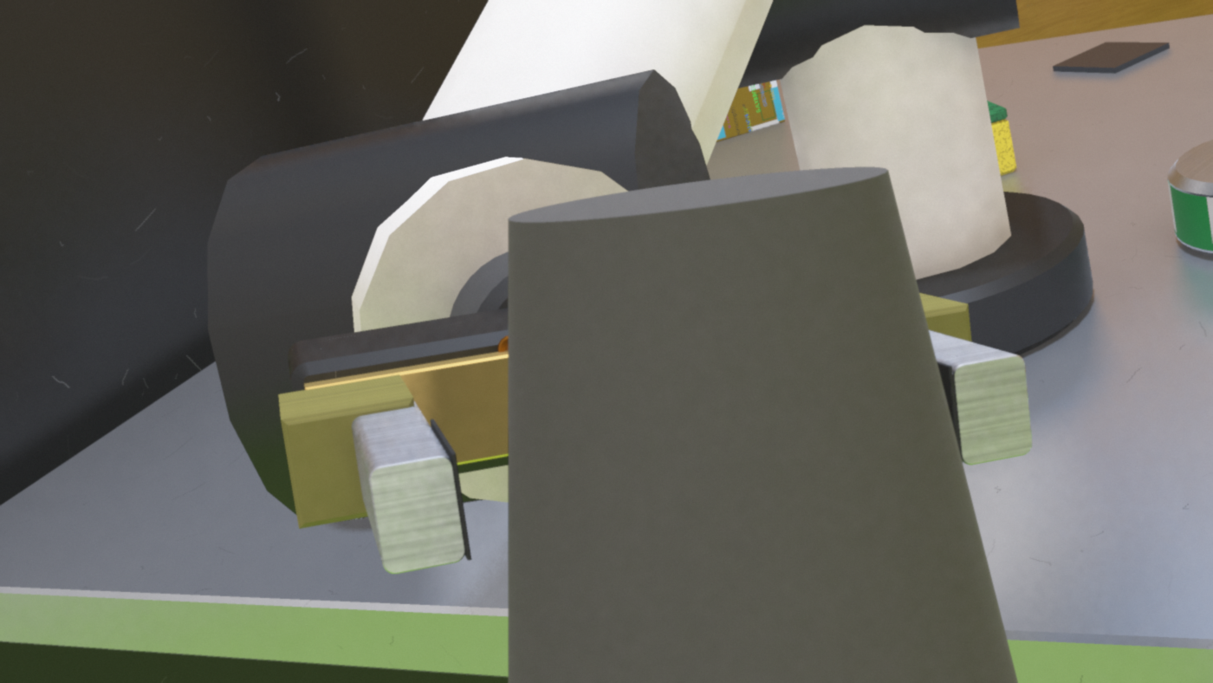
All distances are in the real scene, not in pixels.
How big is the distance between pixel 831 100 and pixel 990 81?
462 millimetres

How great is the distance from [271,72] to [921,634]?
0.894 metres

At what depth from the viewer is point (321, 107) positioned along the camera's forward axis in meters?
1.070

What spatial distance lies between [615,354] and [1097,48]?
945 mm

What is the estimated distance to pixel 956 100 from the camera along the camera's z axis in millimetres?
645

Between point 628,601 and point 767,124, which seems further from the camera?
point 767,124

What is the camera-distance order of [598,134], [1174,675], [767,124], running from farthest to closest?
1. [767,124]
2. [1174,675]
3. [598,134]

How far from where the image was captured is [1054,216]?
2.266 ft

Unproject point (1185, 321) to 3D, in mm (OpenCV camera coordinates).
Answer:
(233, -8, 641)

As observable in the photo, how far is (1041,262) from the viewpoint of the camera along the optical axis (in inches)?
25.50

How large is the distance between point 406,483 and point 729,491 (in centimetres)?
5.1

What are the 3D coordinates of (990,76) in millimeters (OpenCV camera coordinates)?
(261, -180, 1081)

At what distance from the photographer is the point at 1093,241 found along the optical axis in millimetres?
749

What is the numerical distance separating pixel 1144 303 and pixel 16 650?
23.23 inches

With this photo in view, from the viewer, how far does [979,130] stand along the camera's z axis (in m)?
0.657

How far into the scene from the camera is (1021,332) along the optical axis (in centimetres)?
64.5

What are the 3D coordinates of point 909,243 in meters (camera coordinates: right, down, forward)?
(0.125, -0.040, 0.658)

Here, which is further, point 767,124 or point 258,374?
point 767,124

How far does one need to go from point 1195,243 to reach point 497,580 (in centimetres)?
34.3

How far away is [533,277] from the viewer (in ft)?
0.674

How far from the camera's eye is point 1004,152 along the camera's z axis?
0.871m

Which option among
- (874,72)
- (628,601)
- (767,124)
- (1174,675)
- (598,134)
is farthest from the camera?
(767,124)

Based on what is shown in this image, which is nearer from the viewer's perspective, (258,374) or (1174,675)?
(258,374)
